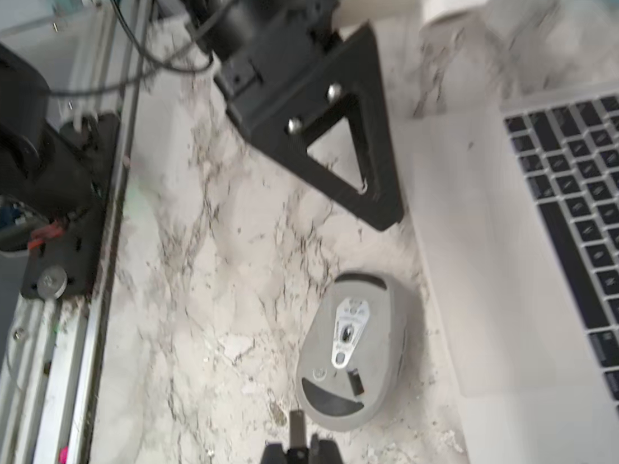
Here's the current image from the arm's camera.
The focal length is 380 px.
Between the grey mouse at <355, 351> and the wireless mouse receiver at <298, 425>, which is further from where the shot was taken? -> The grey mouse is further.
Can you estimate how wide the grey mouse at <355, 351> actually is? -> I'd say 6.6 cm.
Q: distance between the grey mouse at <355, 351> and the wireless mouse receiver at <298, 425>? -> My estimate is 14.7 cm.
